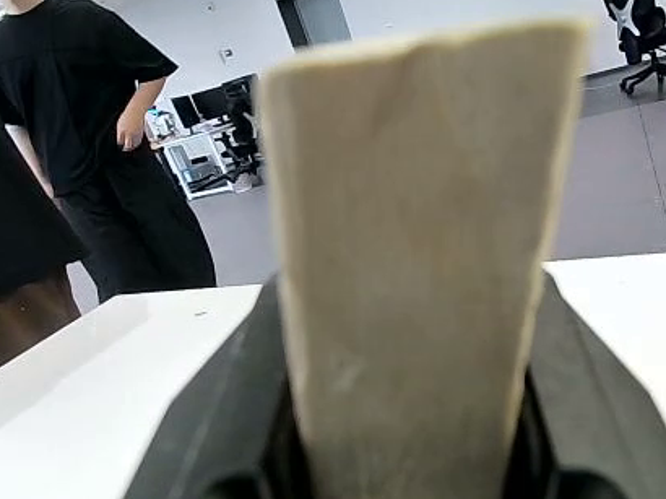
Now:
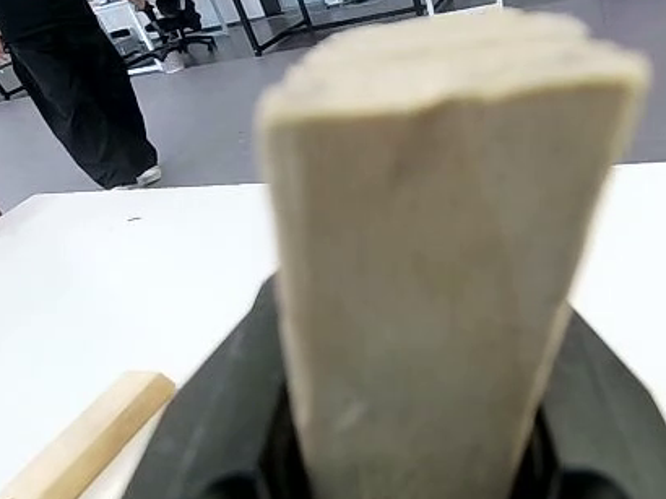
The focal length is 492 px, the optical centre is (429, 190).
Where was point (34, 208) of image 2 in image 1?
[113, 308]
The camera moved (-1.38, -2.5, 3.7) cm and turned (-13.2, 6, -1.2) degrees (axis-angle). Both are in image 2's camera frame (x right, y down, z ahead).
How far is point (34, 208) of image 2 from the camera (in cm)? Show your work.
Same point in image 1: (113, 308)
Lens distortion: small
Corrected for the turn = (113, 308) rotated by (13.2, -6, 1.2) degrees = (44, 189)
Shift in y = 189 - 208 = -19 px
Pixels from centre = 189 - 190 = -1 px
Depth = (focal length · move down - pixels from centre · move ahead) / shift = (492 · (-2.5) - (-1) · 3.7) / (-19) = (-1230 - (-3.7)) / (-19) = -1226.3 / (-19) = 64.5 cm
